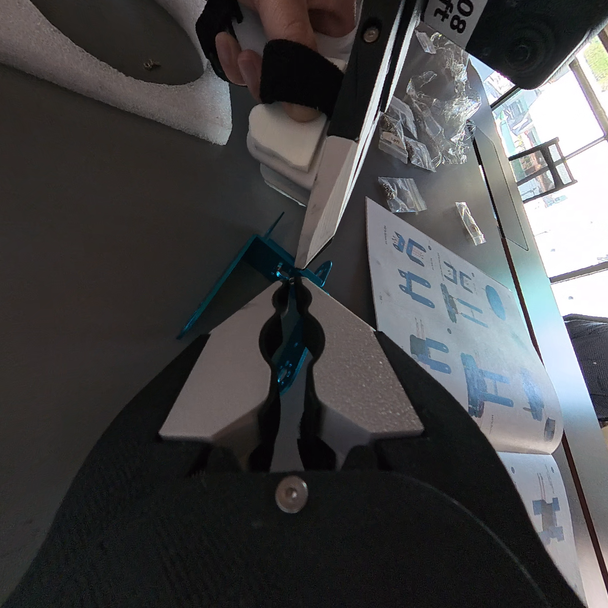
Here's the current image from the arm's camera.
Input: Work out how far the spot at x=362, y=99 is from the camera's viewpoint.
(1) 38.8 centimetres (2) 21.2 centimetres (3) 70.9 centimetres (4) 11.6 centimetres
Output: (4) 11.6 centimetres
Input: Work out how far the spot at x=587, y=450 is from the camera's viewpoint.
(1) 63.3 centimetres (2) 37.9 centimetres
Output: (2) 37.9 centimetres
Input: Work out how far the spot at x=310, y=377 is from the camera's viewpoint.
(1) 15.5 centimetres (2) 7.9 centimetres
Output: (2) 7.9 centimetres
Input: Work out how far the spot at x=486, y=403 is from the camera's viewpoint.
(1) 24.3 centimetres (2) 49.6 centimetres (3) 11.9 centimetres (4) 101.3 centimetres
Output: (1) 24.3 centimetres
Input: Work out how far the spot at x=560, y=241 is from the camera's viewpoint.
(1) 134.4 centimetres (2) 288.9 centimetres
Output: (2) 288.9 centimetres
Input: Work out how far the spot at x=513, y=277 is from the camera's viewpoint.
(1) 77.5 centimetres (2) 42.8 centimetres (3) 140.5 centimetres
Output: (2) 42.8 centimetres
